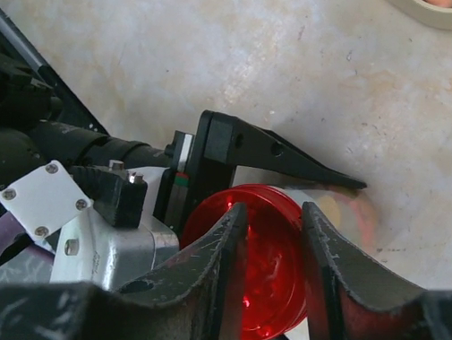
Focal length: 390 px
fingertips to the red lid under 0.061 meters? yep
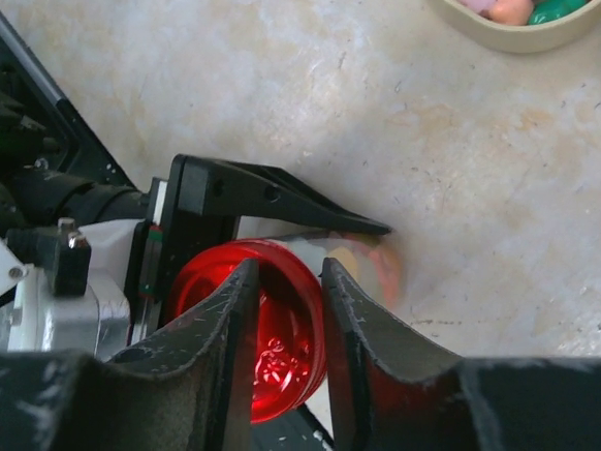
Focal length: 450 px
fingertips to the tan tray located at (x=505, y=37) under 0.3 meters? yep
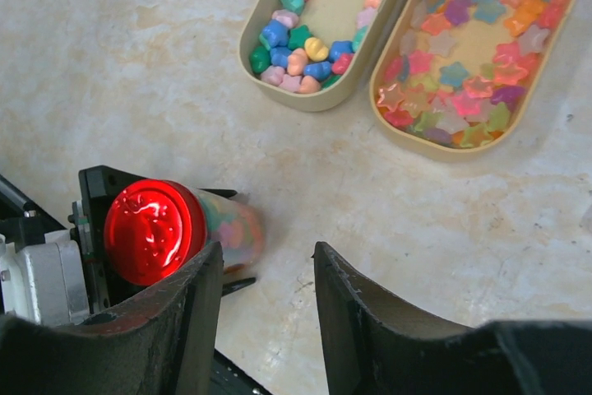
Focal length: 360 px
fingertips to the tan tray located at (x=479, y=36) under 0.4 meters? yep
